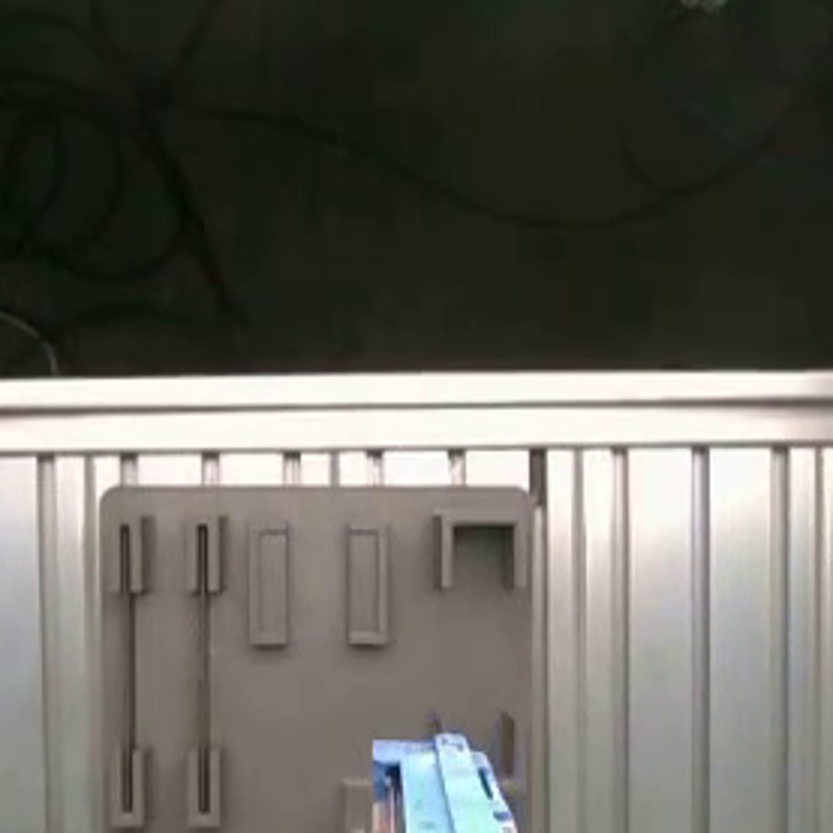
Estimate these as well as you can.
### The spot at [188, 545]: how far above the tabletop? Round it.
Around 0.02 metres.

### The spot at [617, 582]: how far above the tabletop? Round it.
Around 0.00 metres.

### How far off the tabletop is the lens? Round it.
Around 0.58 metres.

